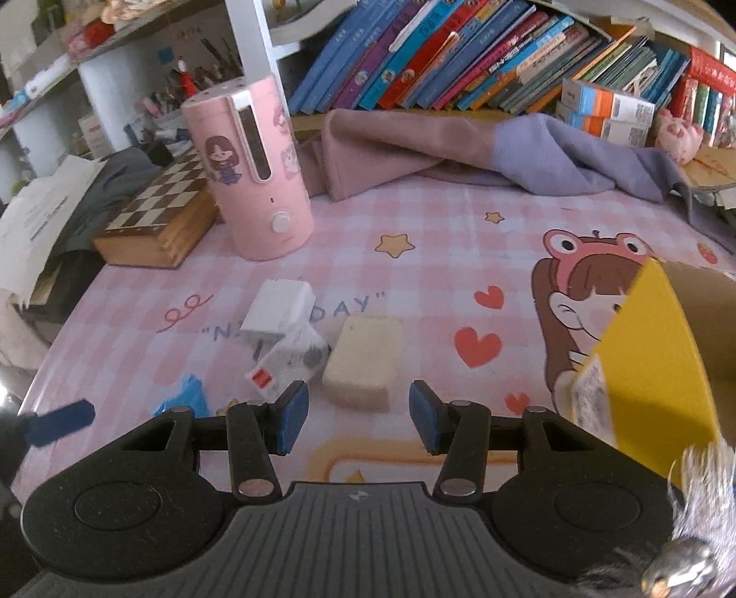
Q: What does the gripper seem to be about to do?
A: Pick up a small block
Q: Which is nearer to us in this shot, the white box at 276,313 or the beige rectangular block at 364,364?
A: The beige rectangular block
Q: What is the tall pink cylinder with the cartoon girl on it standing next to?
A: It is standing next to a wooden box with a checkerboard top.
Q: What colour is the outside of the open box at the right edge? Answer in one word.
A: Yellow
